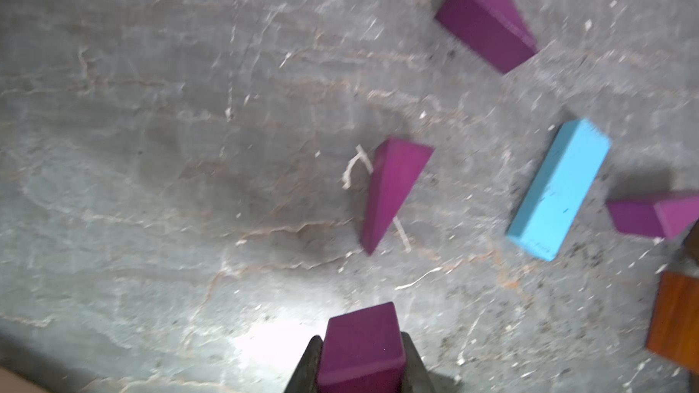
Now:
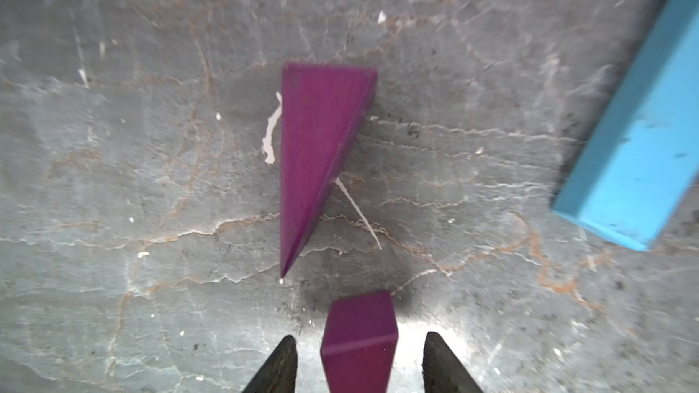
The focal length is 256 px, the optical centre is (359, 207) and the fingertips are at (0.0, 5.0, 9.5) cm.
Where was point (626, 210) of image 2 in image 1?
[543, 237]
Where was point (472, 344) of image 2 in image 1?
[460, 321]
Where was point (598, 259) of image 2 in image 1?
[529, 268]
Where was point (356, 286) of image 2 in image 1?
[391, 276]
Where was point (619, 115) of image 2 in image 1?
[538, 186]
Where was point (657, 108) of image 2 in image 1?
[555, 185]
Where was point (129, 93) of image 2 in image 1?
[259, 129]
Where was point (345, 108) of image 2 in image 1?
[416, 168]
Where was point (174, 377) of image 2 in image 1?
[242, 346]
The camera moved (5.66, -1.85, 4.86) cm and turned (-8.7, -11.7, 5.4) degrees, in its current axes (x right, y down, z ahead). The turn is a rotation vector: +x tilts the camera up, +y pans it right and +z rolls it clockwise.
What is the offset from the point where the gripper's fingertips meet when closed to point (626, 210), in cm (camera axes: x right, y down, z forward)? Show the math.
In image 1: (543, 237)
Lens distortion: small, but non-square pixels can throw off triangulation
Depth by eye ≈ 8.7 cm
Right of the camera = (x − centre x) × depth / focal length = (626 − 359) × 8.7 / 256 = 9.1 cm
Down from the camera = (y − centre y) × depth / focal length = (210 − 207) × 8.7 / 256 = 0.1 cm
From the fingertips = (right, down, depth) − fingertips = (9.1, 0.1, 8.7) − (0.0, 5.0, 9.5) = (9.1, -4.9, -0.8) cm
Between the fingers? no
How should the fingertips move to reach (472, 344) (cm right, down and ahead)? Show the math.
In image 1: (460, 321)
Lens distortion: small
Without the rotation = (460, 321) rotated by (8.7, 11.7, -5.4) degrees = (528, 274)
Disparity in y = 274 − 344 = -70 px
Pixels from centre = 274 − 207 = 67 px
Depth = (focal length × move down − pixels from centre × move ahead) / disparity = (256 × (-1.85) − 67 × 4.86) / (-70) = (-473.6 − 325.62) / (-70) = -799.22 / (-70) = 11.4 cm
Right of the camera ≈ 5.0 cm
Down from the camera ≈ 5.7 cm
From the fingertips = (right, down, depth) − fingertips = (5.0, 5.7, 11.4) − (0.0, 5.0, 9.5) = (5.0, 0.7, 1.9) cm
Between the fingers? no
